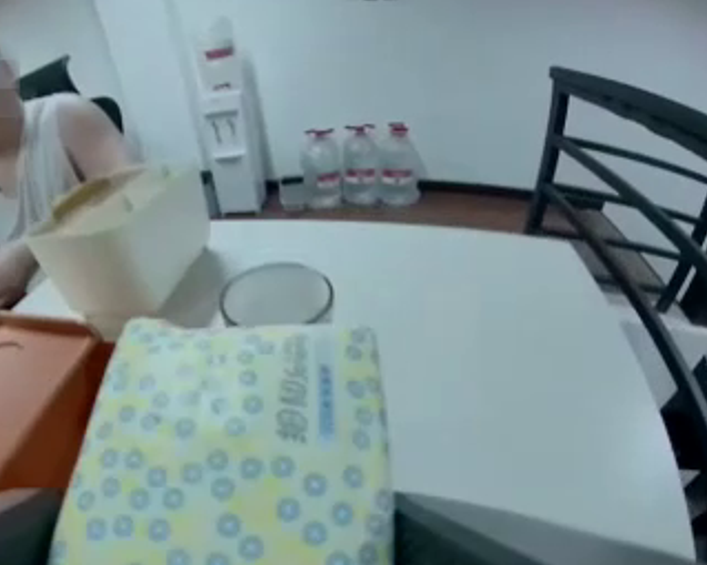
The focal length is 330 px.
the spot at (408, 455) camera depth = 22.6 centimeters
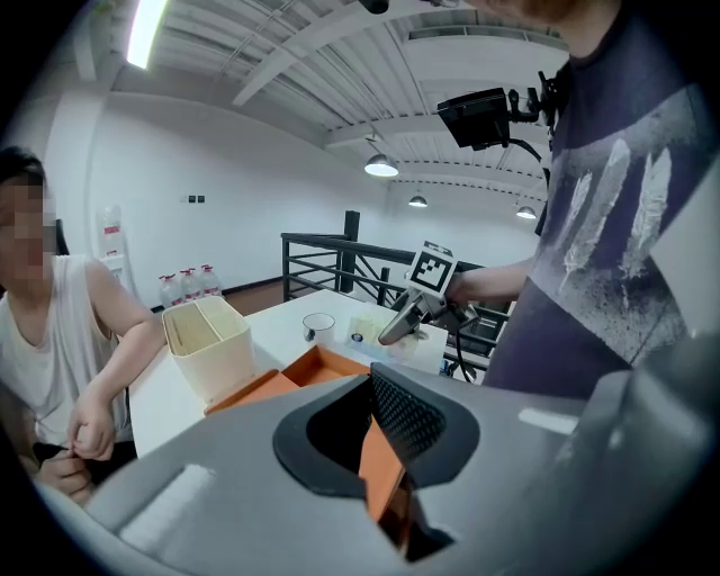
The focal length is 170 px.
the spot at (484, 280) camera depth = 28.0 centimeters
